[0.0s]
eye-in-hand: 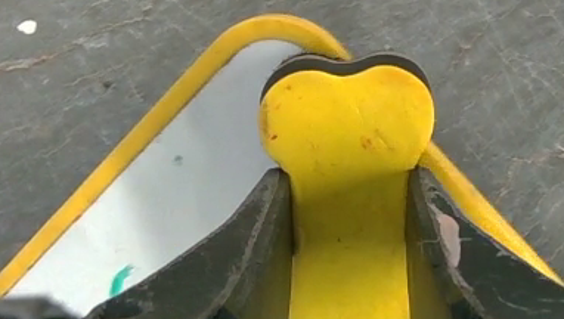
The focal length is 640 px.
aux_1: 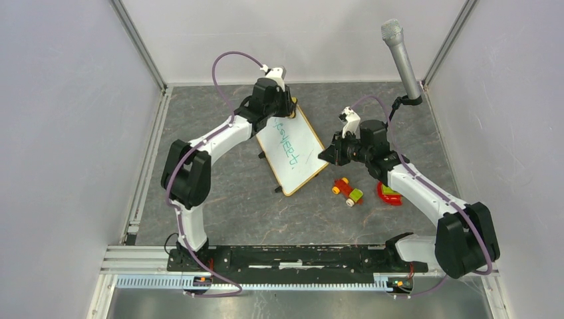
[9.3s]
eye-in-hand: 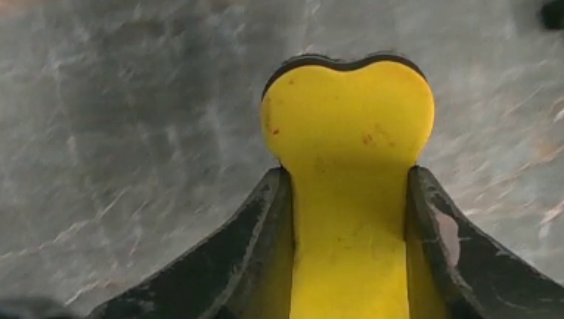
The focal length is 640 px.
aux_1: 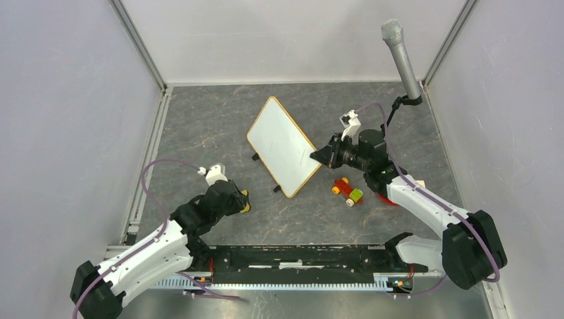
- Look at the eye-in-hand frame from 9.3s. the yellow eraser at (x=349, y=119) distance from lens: 5 inches
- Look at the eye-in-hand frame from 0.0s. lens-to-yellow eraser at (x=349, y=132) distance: 5 inches
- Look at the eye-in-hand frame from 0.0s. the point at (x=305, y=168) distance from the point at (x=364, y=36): 8 inches
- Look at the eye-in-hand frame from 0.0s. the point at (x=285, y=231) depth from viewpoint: 5 inches
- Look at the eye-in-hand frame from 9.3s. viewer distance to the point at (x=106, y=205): 7 inches
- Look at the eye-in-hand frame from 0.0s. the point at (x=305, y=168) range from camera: 5 inches
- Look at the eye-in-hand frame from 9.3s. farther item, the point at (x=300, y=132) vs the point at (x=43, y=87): The point at (x=43, y=87)
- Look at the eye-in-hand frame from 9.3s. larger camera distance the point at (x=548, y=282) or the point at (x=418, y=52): The point at (x=418, y=52)
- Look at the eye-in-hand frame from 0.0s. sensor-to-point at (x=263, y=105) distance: 5 inches
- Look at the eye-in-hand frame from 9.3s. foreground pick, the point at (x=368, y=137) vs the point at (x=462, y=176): The point at (x=368, y=137)
